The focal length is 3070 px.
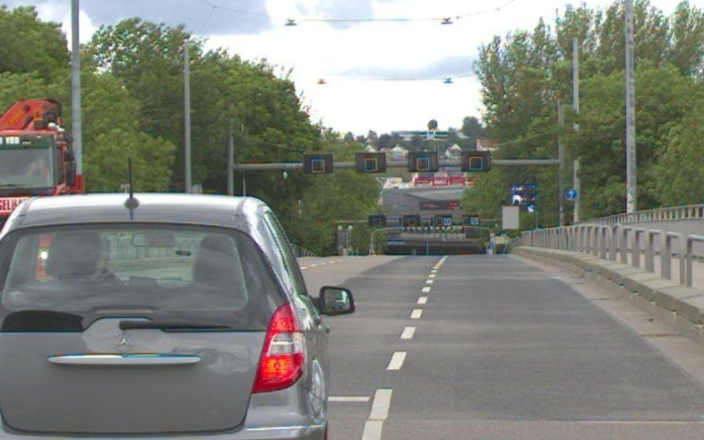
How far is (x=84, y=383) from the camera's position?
12765mm

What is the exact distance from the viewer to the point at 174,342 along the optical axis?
1283 cm

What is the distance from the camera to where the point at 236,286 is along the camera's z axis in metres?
12.9

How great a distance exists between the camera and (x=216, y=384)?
12814 mm

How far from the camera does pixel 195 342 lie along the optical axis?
1281cm

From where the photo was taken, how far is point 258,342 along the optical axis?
41.9 feet

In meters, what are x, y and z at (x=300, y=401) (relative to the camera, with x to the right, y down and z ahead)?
(-0.22, 0.76, 12.85)

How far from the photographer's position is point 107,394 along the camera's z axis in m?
12.8

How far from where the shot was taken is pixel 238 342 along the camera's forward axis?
1286 centimetres

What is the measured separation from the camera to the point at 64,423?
12802 millimetres

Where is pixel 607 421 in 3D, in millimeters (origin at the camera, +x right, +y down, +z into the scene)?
(1788, 1401, 21380)
